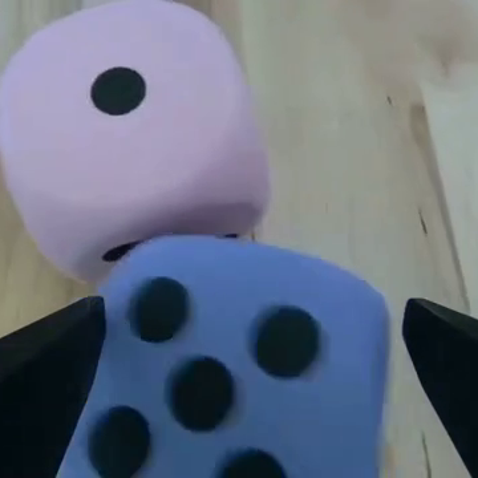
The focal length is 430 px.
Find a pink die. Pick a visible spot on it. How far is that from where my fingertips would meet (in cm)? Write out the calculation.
Where the fingertips would meet: at (259, 313), depth ≈ 10.9 cm
Pink die: at (130, 148), depth ≈ 12.5 cm
Forward = object depth − fingertip depth = 12.5 − 10.9 = 1.6 cm
Right of the fingertips ≈ -3.6 cm
Down from the fingertips ≈ -4.5 cm
Straight-line distance = √(forward² + right² + down²) = √(1.6² + (-3.6)² + (-4.5)²) = 6.0 cm
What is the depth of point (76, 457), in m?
0.104
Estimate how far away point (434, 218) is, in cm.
20.0
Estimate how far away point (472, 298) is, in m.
0.190
